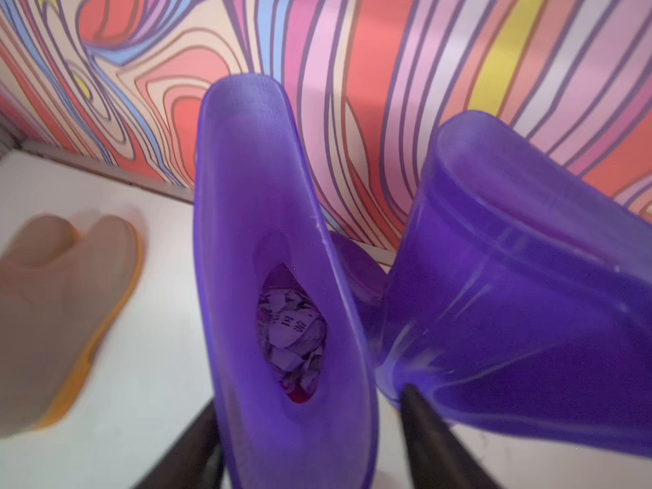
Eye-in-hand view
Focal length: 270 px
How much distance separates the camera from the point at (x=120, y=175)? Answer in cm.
The point at (x=120, y=175) sits about 46.2 cm away.

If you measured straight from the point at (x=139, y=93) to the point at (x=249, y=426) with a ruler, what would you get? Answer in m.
Around 0.409 m, point to point.

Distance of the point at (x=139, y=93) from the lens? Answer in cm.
It's roughly 34.2 cm from the lens.

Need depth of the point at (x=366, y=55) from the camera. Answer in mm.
The depth is 236 mm.

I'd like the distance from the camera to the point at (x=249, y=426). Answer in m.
Maybe 0.081 m.

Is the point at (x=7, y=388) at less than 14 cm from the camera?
nope

